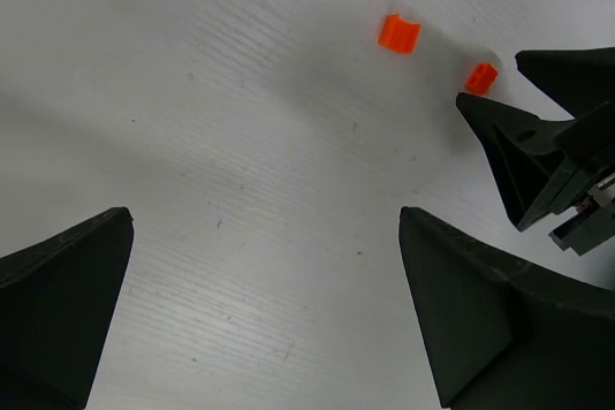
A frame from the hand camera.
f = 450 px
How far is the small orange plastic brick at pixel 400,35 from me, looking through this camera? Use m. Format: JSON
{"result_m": 0.234}
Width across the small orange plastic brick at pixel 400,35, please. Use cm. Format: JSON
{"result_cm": 1.8}
